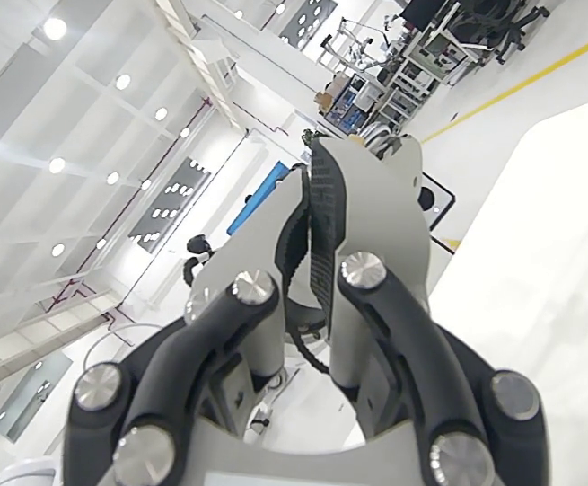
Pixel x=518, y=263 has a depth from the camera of 438 mm.
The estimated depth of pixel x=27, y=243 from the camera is 4912 mm.
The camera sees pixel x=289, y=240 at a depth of 105 mm.
